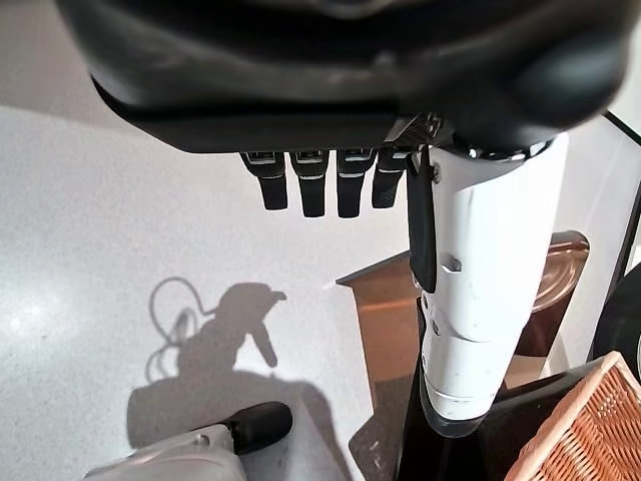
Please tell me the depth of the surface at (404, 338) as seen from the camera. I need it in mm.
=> 689
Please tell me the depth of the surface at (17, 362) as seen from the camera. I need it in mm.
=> 496
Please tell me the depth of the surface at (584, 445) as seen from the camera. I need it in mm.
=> 354
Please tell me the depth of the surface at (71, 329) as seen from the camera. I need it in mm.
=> 532
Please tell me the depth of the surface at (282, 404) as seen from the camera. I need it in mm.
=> 560
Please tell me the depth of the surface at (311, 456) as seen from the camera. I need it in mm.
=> 549
